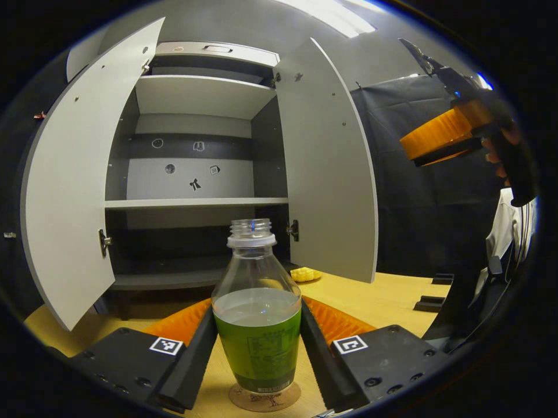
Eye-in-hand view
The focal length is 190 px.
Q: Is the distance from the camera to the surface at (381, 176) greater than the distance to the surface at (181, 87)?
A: yes
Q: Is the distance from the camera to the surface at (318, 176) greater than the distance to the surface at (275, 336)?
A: yes
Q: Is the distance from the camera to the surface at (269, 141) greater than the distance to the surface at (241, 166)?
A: no
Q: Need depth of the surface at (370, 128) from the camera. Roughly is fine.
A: roughly 104 cm
